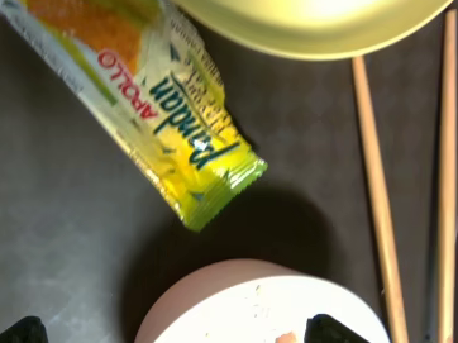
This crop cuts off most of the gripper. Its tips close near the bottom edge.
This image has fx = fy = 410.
The in-plane displacement between the gripper axis and the yellow plate at (314, 12) amounts to 62 mm to the right and 64 mm up.
The bowl at (309, 296) is at a depth of 177 mm.
In the pointing direction, the distance still to close between the jaws and the yellow plate at (314, 12) is 122 mm.
The off-center distance of the bowl at (309, 296) from the gripper centerline is 60 mm to the right.
Moving straight along its axis, the tool tip reaches the level of the wooden chopstick at (378, 196) after 112 mm.
Taken left-right from the claw, the wooden chopstick at (378, 196) is located 103 mm to the right.
